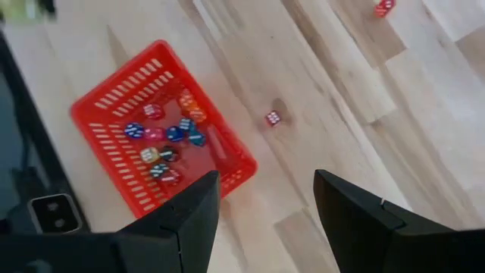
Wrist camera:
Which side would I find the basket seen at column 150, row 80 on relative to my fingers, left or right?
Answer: left
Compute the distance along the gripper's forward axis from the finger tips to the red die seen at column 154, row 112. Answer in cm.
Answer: 16.3 centimetres
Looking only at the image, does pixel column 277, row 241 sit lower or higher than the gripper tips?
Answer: lower
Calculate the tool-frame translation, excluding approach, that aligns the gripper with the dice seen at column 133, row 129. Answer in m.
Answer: 0.134 metres to the left / 0.031 metres down
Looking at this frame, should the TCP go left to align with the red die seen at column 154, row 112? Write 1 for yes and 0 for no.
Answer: 1
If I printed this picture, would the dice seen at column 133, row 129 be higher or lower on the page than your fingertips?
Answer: higher
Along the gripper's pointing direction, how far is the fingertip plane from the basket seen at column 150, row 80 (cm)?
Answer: 16.9 centimetres
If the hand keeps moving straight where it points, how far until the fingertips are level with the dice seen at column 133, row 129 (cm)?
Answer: 15.6 centimetres
